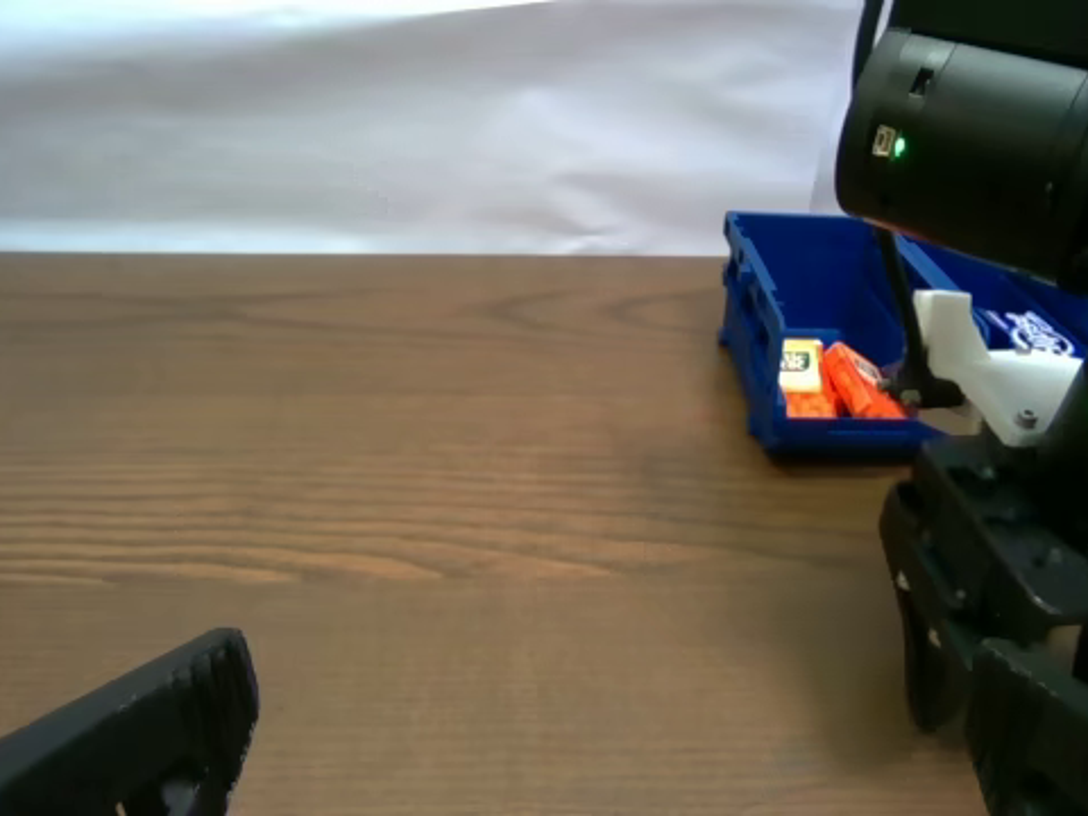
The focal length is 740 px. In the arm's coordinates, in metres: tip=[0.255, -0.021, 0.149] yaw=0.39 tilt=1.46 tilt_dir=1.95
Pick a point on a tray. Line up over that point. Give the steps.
Tray: at (758, 372)
Going straight down, the gripper lands: below the image
Gap right in the image ≈ 0.075 m
Gap up in the image ≈ 0.283 m
Image right, in the arm's axes = (cos(yaw), sin(yaw)) = (cos(0.39), sin(0.39)) = (0.925, 0.380)
Image up, in the arm's axes = (-sin(yaw), cos(yaw)) = (-0.380, 0.925)
Move = gap right × image right + gap up × image up = 0.075 × (0.925, 0.380) + 0.283 × (-0.380, 0.925) = (-0.038, 0.290) m
Target = tip + move = (0.255, -0.021) + (-0.038, 0.290) = (0.217, 0.269) m
Length of the move = √((-0.038)² + 0.290²) = 0.292 m
Lined up to begin with (within 0.02 m)? 0.292 ≥ 0.02, so no
